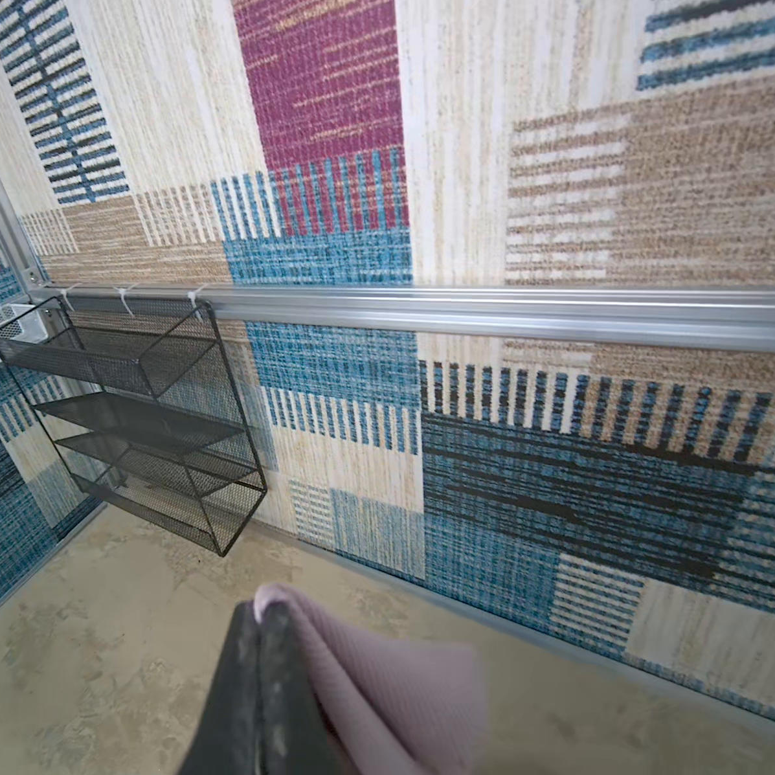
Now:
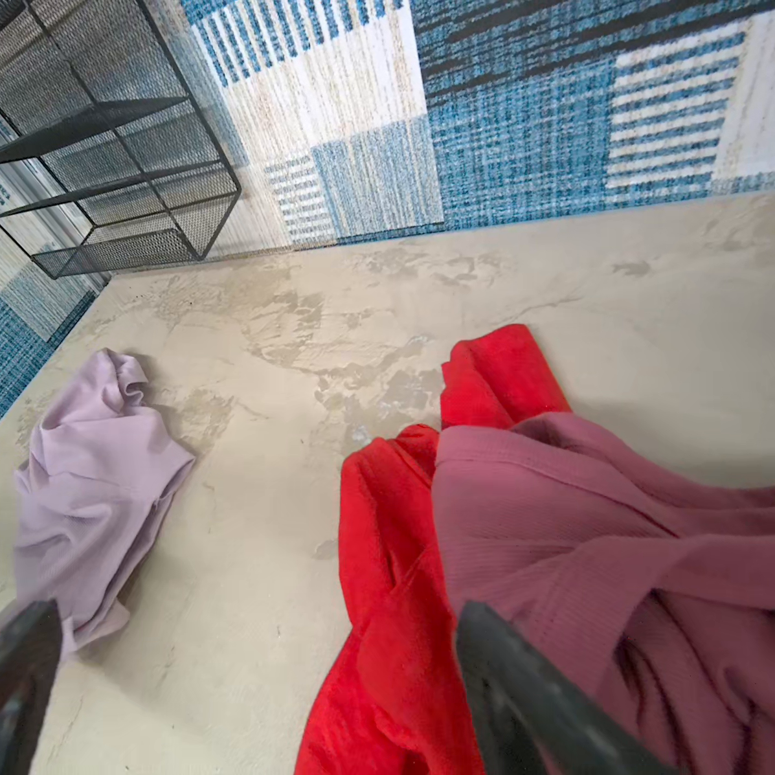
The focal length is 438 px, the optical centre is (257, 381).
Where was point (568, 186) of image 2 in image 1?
[522, 604]
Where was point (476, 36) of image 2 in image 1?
[465, 494]
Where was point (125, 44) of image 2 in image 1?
[206, 369]
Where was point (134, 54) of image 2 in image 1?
[210, 375]
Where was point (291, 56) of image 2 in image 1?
[330, 436]
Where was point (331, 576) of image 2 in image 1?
out of view
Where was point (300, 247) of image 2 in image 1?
[303, 539]
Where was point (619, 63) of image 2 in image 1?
[562, 557]
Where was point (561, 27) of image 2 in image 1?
[524, 519]
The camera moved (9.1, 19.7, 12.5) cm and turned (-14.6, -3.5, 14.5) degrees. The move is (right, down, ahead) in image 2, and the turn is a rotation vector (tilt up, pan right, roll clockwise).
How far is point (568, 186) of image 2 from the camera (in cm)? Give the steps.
Same point in image 1: (522, 604)
Lens distortion: small, but non-square pixels can throw off triangulation
Estimated depth ≈ 41.2 cm
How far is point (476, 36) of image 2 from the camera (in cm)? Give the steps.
Same point in image 1: (465, 494)
Lens distortion: small, but non-square pixels can throw off triangulation
Estimated depth ≈ 36.3 cm
